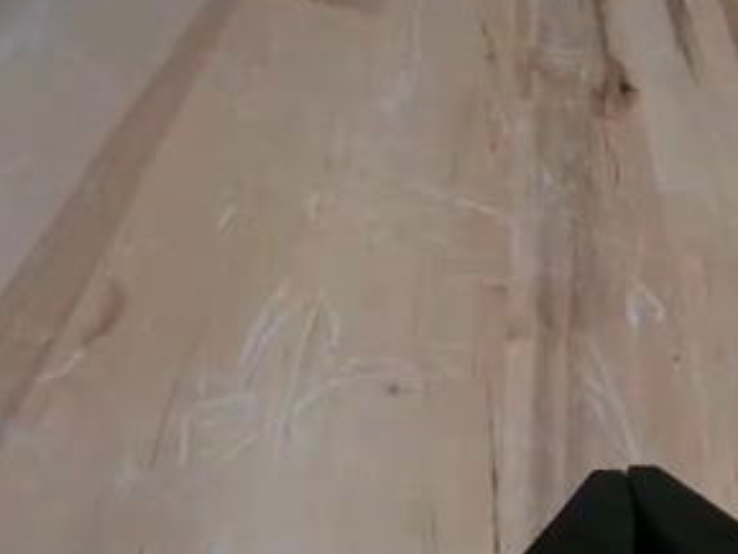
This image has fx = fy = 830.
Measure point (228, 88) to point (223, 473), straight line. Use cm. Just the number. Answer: 12.7
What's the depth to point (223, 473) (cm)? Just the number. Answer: 15.6
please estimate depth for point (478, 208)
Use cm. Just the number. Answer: 22.1
